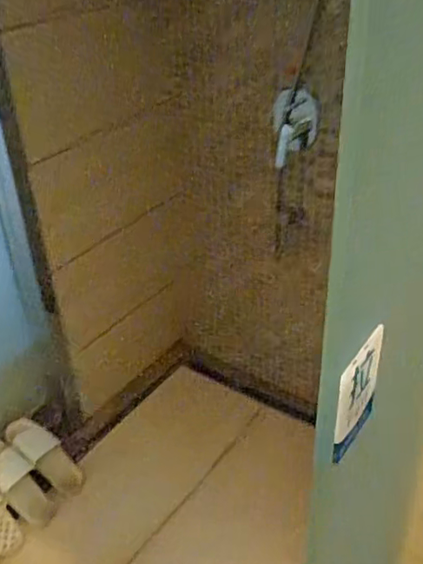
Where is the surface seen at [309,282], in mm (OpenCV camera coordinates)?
(273, 0, 1661)

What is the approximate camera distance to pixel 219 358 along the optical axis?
5.958 feet

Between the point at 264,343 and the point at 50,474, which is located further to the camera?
the point at 264,343

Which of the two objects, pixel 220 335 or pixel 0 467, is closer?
pixel 0 467

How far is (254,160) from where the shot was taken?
4.625 feet

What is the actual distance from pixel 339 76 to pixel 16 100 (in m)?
0.725

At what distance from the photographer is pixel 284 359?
5.996 ft

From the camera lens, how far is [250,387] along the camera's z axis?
1.883 meters

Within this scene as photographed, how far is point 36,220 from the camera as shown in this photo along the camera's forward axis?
162.3 cm

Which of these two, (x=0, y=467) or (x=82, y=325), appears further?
(x=82, y=325)

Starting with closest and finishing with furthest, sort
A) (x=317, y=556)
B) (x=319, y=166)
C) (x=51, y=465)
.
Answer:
(x=317, y=556), (x=319, y=166), (x=51, y=465)

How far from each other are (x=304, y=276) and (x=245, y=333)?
0.254 metres

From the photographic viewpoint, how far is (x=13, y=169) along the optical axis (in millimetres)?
1473

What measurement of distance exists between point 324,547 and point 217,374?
655 millimetres

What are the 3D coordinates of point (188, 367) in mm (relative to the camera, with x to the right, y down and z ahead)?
(-72, 260, 1809)

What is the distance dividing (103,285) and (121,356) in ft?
0.935

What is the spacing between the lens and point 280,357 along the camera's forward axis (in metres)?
1.824

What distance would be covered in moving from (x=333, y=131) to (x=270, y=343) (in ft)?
2.278

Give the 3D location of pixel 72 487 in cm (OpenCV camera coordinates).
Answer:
(-38.4, 56.9, 162.9)

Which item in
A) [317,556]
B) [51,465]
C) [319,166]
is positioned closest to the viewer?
[317,556]

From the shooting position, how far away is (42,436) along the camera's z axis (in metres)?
1.640

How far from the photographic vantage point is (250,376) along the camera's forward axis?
1856 millimetres

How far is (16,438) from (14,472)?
94mm
